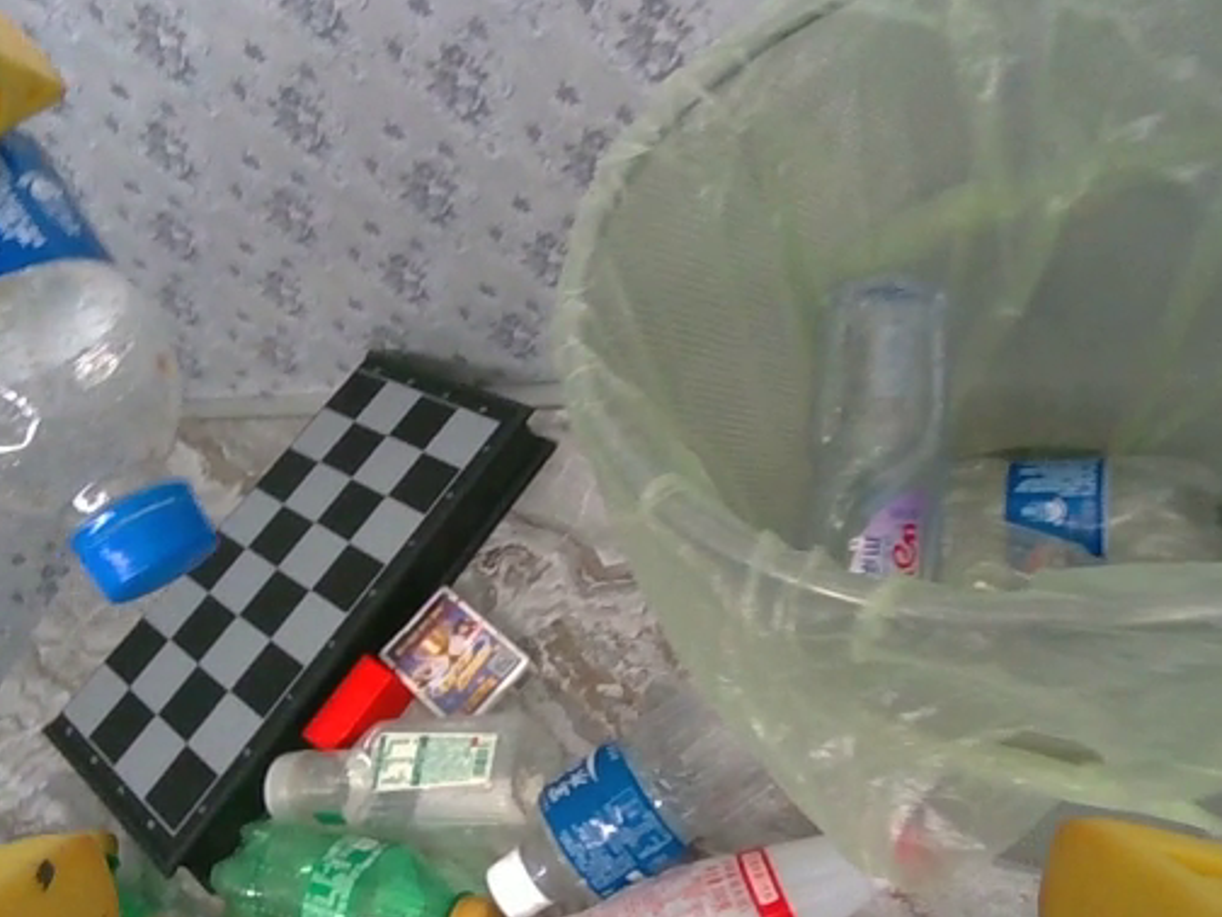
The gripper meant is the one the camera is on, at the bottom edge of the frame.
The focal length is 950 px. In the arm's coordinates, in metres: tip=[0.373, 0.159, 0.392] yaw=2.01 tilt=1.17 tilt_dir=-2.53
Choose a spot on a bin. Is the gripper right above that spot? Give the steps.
Bin: at (760, 585)
Where the gripper would land: below the picture
Error right in the picture ≈ 0.010 m
Error up in the picture ≈ 0.087 m
Picture right, in the arm's axes = (cos(yaw), sin(yaw)) = (cos(2.01), sin(2.01)) = (-0.425, 0.905)
Picture up, in the arm's axes = (-sin(yaw), cos(yaw)) = (-0.905, -0.425)
Move = error right * picture right + error up * picture up = 0.010 * (-0.425, 0.905) + 0.087 * (-0.905, -0.425) = (-0.083, -0.028) m
Goal = tip + move = (0.373, 0.159) + (-0.083, -0.028) = (0.290, 0.131) m
Distance to move = sqrt((-0.083)^2 + (-0.028)^2) = 0.088 m
Lined up (within 0.02 m)? 0.088 >= 0.02, so no
